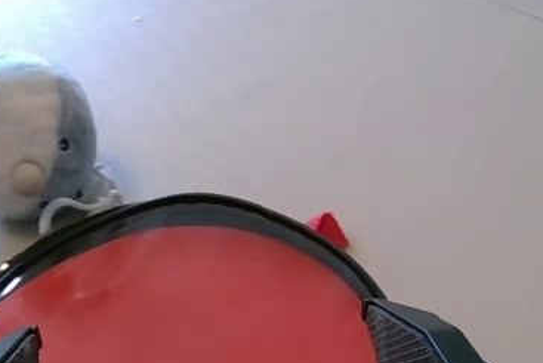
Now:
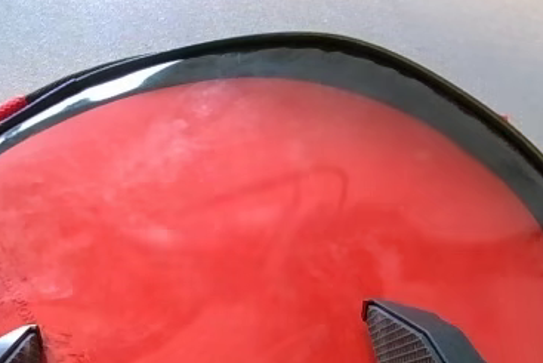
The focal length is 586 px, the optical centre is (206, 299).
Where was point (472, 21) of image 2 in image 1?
[298, 166]
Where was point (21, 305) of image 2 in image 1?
out of view
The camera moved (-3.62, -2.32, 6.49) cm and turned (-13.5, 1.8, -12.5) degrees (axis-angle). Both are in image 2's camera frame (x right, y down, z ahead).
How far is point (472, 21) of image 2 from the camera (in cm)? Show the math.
In image 1: (298, 166)
Lens distortion: small
With the camera's turn undone = (298, 166) rotated by (13.5, -1.8, 12.5) degrees = (330, 36)
Disparity in x = 330 − 472 = -142 px
Pixels from centre = 330 − 206 = 124 px
Depth = (focal length × move right − pixels from centre × move ahead) / disparity = (586 × (-3.62) − 124 × 6.49) / (-142) = (-2121.32 − 804.76) / (-142) = -2926.08 / (-142) = 20.6 cm
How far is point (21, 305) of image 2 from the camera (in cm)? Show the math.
In image 1: out of view, so can't triangulate
Estimated depth ≈ 12.5 cm
